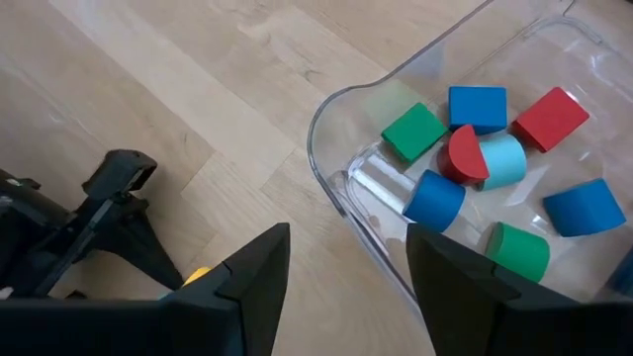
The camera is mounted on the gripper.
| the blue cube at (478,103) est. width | 3.9 centimetres |
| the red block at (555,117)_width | 3.0 centimetres |
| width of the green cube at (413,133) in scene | 3.7 centimetres |
